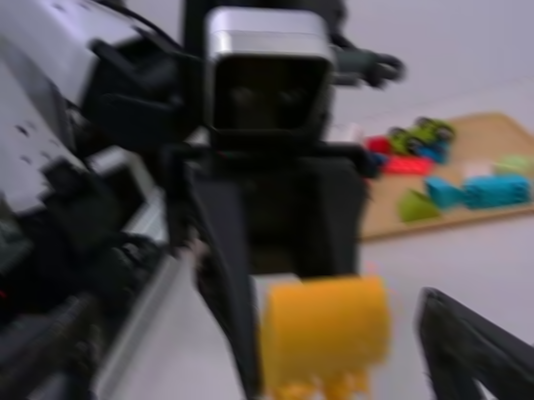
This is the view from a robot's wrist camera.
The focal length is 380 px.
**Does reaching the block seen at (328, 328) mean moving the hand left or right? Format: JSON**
{"value": "right"}

